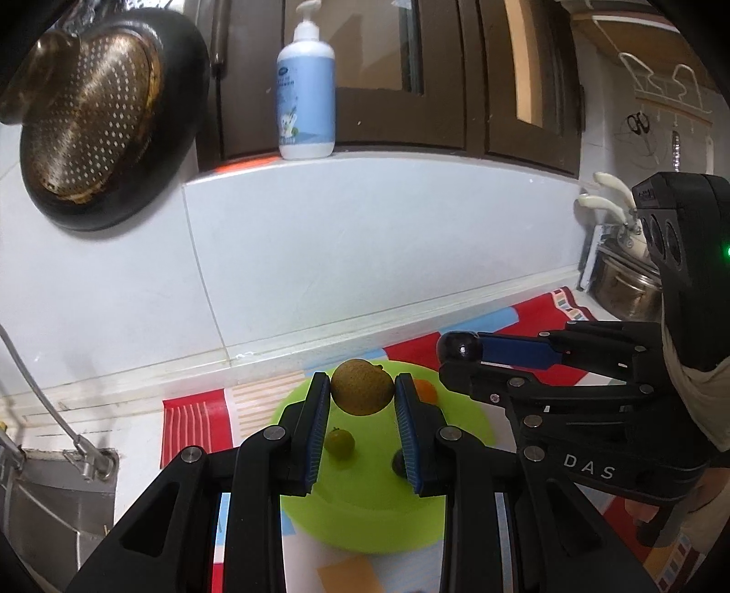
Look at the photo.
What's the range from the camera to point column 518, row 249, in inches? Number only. 15.6
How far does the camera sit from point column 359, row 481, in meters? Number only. 0.216
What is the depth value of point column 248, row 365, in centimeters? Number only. 29.9
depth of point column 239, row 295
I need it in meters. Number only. 0.271
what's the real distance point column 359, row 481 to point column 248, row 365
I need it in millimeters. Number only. 176
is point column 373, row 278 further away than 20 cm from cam yes
